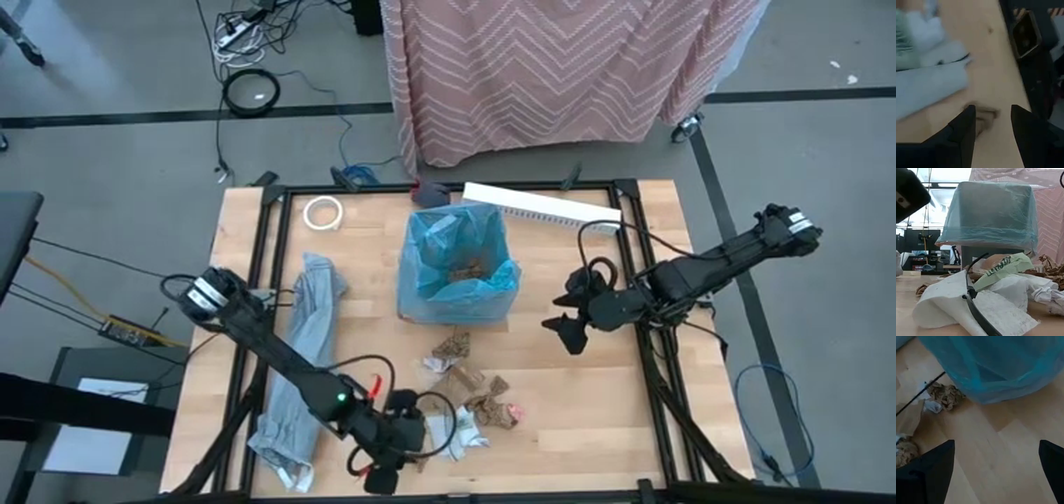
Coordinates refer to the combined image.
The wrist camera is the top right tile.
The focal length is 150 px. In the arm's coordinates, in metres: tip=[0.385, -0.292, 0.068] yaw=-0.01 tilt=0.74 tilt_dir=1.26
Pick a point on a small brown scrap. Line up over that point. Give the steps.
Small brown scrap: pixel (984, 116)
Spot straight below the gripper: (974, 122)
Gap right in the image ≈ 0.009 m
Gap up in the image ≈ 0.005 m
Image right, in the arm's axes = (cos(yaw), sin(yaw)) = (cos(-0.01), sin(-0.01)) = (1.000, -0.010)
Image up, in the arm's axes = (-sin(yaw), cos(yaw)) = (0.010, 1.000)
Move = gap right × image right + gap up × image up = 0.009 × (1.000, -0.010) + 0.005 × (0.010, 1.000) = (0.009, 0.005) m
Goal = tip + move = (0.385, -0.292) + (0.009, 0.005) = (0.394, -0.287) m
Length of the move = √(0.009² + 0.005²) = 0.010 m
Lined up already (within 0.02 m)? 0.010 < 0.02, so yes
